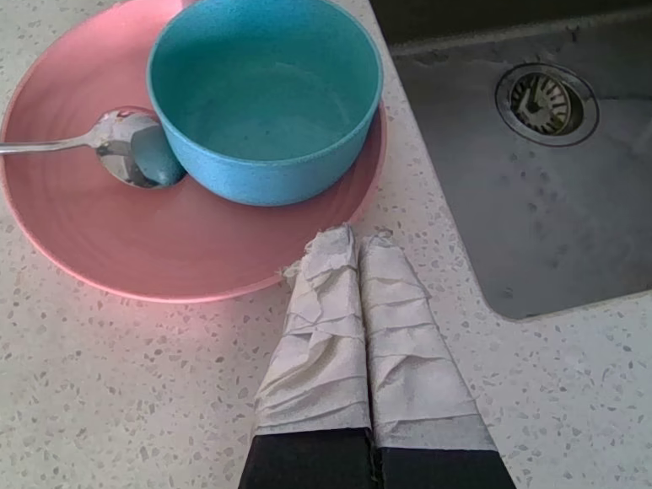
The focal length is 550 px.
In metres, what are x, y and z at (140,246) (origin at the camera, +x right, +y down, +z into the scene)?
(-0.090, 0.001, 0.263)

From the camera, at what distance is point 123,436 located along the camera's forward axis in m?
0.24

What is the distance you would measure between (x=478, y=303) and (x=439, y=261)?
1.17 inches

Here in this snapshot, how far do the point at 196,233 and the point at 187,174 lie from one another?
0.04 meters

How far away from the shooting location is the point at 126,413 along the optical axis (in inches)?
9.86

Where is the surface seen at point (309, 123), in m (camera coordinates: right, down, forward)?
(-0.009, -0.061, 0.282)

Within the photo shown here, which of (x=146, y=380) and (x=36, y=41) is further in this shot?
(x=36, y=41)

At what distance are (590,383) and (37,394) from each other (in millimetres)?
268

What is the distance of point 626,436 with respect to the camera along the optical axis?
0.26m

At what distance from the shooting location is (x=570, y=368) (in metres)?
0.27

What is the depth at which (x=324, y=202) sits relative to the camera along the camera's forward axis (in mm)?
269

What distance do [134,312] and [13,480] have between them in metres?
0.09

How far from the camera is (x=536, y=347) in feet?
0.91

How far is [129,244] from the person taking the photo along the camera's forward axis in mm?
261

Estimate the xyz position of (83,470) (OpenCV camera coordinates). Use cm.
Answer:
(-11.0, 10.2, 23.7)

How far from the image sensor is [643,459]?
25.1 centimetres

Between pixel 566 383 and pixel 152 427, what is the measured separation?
0.20 metres

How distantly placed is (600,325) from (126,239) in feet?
0.80

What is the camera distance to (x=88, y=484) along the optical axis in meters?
0.23
